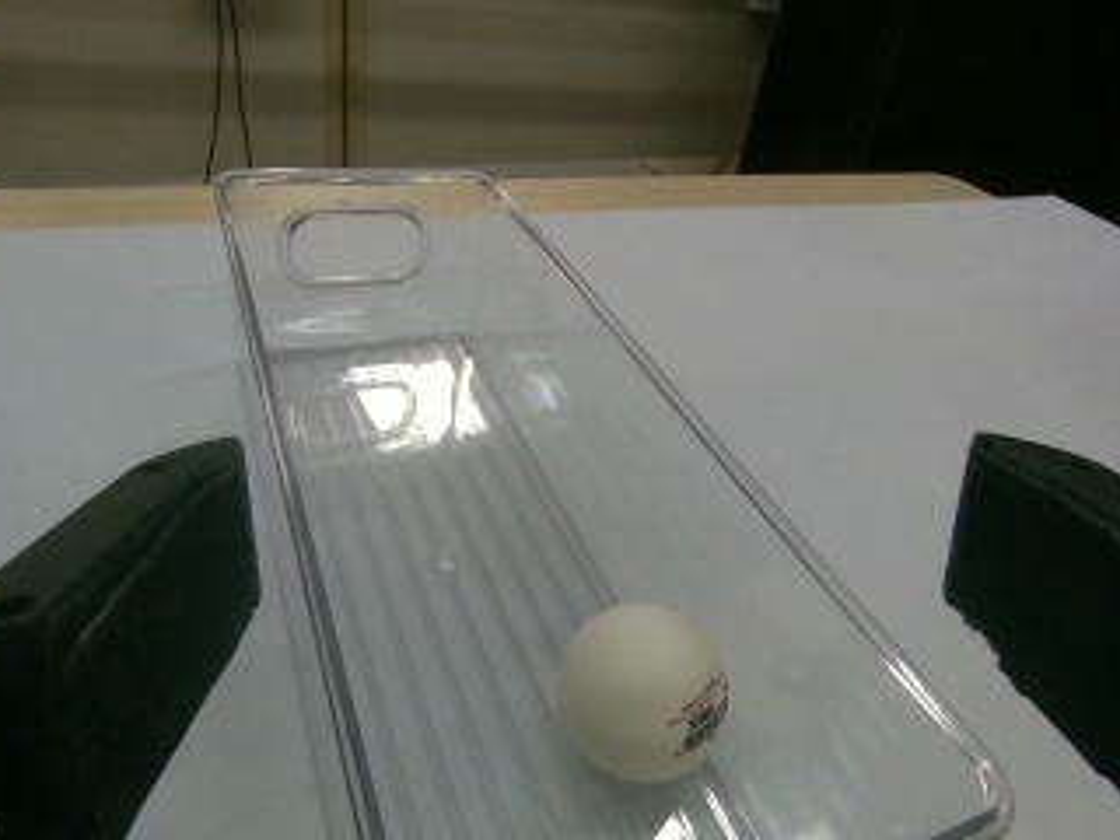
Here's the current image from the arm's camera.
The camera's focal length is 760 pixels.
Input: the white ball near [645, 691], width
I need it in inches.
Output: 1.5 inches
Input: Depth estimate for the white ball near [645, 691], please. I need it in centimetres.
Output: 17.0 centimetres
